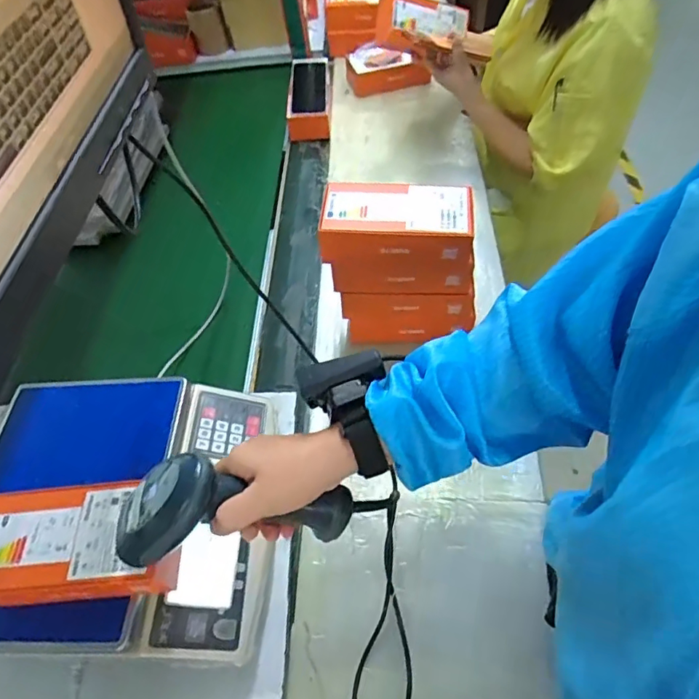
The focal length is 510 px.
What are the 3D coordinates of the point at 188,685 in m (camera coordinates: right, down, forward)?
(-0.168, 0.352, 0.532)

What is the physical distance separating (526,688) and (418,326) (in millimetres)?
444

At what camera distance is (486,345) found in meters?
0.39

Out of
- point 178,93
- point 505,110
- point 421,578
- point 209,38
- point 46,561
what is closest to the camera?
point 46,561

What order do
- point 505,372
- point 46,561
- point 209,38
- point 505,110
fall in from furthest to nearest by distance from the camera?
1. point 209,38
2. point 505,110
3. point 46,561
4. point 505,372

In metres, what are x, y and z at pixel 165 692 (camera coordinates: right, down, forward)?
(-0.192, 0.358, 0.530)

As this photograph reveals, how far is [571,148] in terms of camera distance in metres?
0.89

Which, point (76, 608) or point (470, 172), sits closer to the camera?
point (76, 608)

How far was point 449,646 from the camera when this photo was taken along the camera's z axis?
1.763ft

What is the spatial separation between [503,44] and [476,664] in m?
1.05

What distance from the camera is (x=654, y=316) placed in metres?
0.26

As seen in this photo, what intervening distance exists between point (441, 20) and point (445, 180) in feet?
0.97

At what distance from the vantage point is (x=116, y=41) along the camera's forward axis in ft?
1.22

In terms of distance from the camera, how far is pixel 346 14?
1.28 metres

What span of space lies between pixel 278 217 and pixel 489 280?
1.360 feet

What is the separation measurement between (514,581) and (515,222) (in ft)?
2.56

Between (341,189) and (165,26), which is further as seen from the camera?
(165,26)

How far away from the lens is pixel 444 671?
0.53 meters

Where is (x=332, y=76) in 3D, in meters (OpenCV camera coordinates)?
(-0.042, -0.657, 1.232)

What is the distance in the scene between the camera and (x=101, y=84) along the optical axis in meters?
0.34

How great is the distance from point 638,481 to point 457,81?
93.2cm

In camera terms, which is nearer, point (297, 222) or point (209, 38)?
point (297, 222)

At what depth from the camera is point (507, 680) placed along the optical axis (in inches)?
20.10
